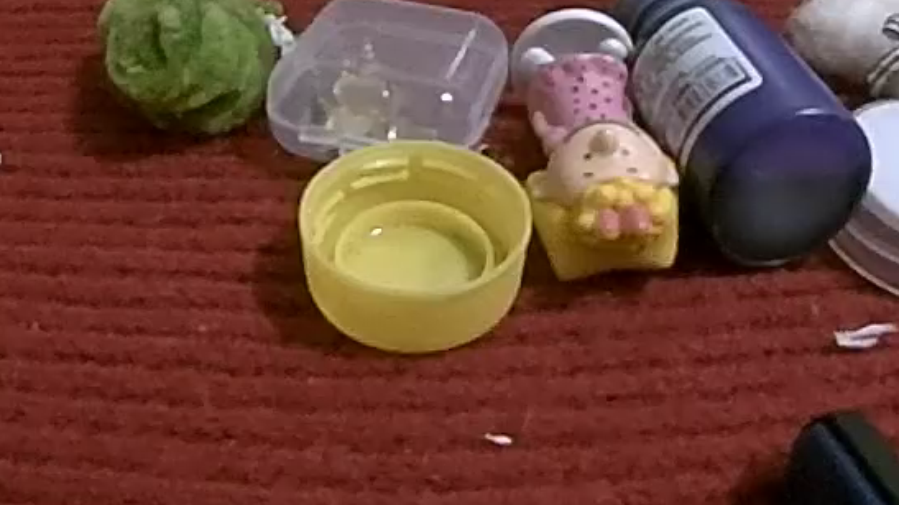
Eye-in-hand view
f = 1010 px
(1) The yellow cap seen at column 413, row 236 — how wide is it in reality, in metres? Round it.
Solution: The yellow cap seen at column 413, row 236: about 0.03 m.
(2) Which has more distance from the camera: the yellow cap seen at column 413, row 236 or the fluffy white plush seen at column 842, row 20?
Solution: The fluffy white plush sits farther back.
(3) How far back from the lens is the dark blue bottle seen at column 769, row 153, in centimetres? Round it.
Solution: 13 cm.
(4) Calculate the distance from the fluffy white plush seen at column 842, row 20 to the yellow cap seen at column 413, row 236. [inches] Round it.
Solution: I get 4 in.
